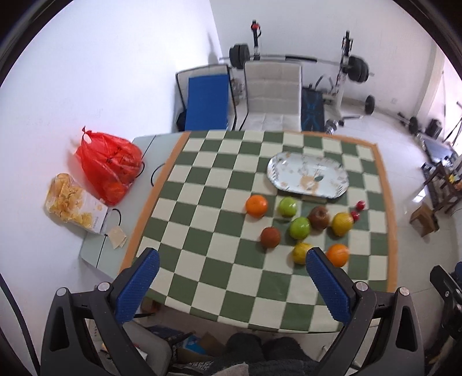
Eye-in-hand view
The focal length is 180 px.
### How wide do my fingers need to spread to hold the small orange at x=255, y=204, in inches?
Roughly 2.4 inches.

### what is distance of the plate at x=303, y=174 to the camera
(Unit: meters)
Roughly 0.551 meters.

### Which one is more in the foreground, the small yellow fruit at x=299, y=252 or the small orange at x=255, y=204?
The small yellow fruit.

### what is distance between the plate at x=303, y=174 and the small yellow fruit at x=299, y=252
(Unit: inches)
Roughly 10.7 inches.

